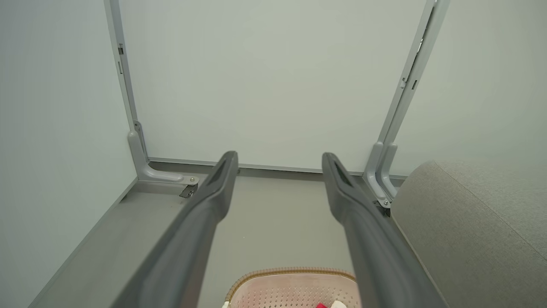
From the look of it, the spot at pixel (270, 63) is 27.8 in from the camera.
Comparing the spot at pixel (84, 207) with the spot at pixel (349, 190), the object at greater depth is the spot at pixel (84, 207).
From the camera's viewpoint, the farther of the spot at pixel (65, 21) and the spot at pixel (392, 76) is the spot at pixel (392, 76).
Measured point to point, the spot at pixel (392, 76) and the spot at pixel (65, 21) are 36.5 in apart.
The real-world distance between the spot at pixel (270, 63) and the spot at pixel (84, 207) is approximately 26.2 in.
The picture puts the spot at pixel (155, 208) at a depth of 29.0 in.
